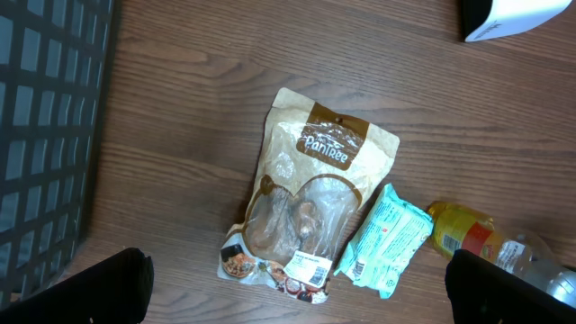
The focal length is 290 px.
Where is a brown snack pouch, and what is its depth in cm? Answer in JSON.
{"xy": [328, 152], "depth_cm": 33.2}
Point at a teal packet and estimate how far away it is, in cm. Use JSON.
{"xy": [394, 230], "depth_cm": 33.6}
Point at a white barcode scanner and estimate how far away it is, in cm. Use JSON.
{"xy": [495, 18], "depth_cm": 29.3}
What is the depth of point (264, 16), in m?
0.330
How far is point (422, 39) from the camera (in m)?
0.345
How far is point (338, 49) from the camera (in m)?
0.340
